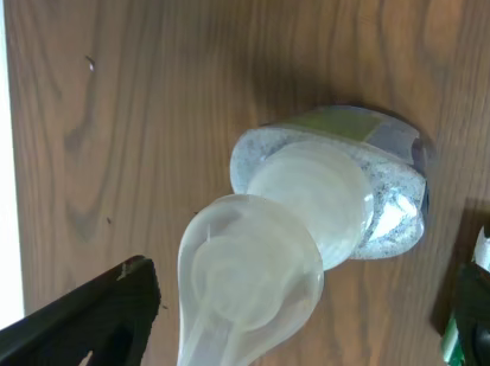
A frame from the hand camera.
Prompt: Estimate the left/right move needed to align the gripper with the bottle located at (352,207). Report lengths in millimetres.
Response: Right 16 mm.

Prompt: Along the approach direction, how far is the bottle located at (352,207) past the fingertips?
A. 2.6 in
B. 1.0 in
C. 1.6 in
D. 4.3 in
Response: B. 1.0 in

